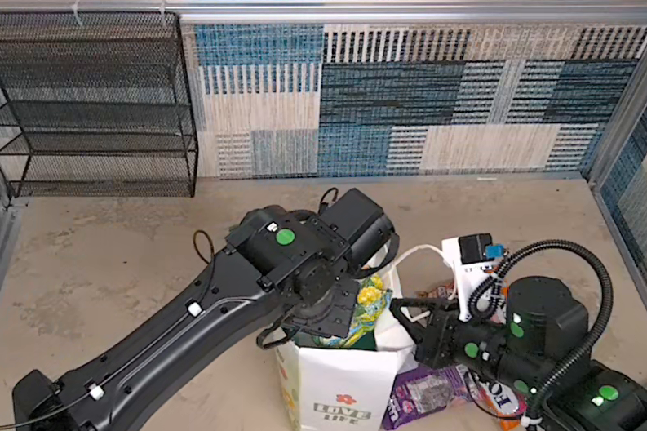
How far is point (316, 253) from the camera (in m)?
0.504
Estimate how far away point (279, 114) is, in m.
1.168
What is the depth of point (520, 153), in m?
1.256
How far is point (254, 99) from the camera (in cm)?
114.2
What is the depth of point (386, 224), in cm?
59.1
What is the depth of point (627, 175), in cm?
119.3
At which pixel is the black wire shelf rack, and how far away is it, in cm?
(85, 103), 113.5 cm
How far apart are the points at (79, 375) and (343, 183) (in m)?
0.886
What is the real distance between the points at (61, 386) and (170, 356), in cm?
8.4
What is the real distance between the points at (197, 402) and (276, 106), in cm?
55.4
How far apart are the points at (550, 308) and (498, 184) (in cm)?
73.2
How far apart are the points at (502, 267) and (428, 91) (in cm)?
58.1
